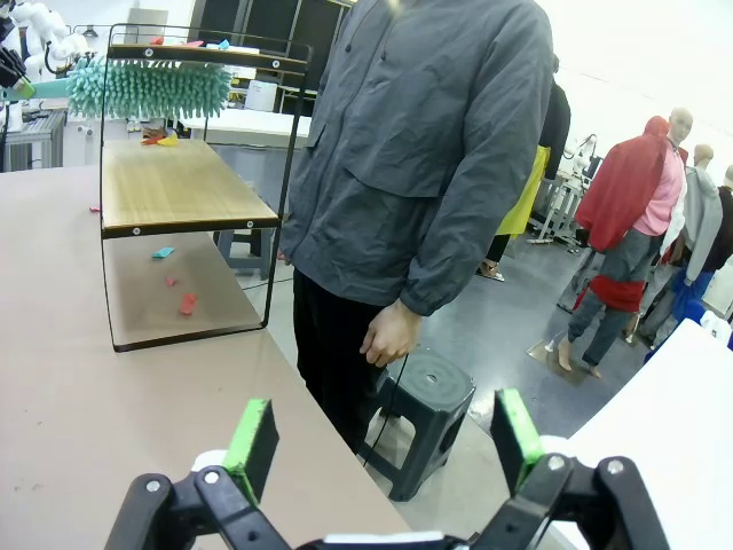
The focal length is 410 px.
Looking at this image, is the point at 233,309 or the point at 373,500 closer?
the point at 373,500

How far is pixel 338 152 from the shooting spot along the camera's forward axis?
0.651 meters

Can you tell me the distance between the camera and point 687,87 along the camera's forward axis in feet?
11.957

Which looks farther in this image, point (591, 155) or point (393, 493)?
point (591, 155)

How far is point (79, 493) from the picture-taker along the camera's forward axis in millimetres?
269

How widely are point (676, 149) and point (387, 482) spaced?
7.224 ft

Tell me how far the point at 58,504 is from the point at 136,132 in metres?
5.599

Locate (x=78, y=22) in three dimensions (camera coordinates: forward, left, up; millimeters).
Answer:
(3540, 3726, 3412)

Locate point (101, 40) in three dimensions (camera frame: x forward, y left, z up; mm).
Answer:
(3861, 3459, 3203)

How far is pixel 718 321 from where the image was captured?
148.6cm

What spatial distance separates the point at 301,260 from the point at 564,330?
8.147ft

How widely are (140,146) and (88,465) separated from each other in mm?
555

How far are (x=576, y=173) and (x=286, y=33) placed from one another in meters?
4.885

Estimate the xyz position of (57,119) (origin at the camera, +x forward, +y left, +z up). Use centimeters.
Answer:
(194.3, 197.6, 106.7)

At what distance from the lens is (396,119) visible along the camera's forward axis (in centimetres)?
57.2

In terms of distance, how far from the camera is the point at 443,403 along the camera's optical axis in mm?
1174

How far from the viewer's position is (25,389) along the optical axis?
334mm

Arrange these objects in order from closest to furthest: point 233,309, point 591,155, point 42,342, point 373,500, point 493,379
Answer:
point 373,500, point 42,342, point 233,309, point 493,379, point 591,155

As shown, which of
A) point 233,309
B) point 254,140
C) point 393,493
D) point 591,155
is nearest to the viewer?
point 233,309

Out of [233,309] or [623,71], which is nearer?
[233,309]

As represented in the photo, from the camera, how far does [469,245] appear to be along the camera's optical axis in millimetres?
555

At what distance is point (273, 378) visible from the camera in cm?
47.6

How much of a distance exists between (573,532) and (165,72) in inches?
33.45
